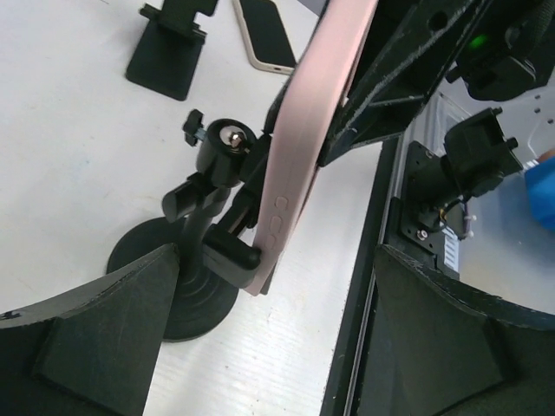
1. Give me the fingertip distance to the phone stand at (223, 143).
2.4 in
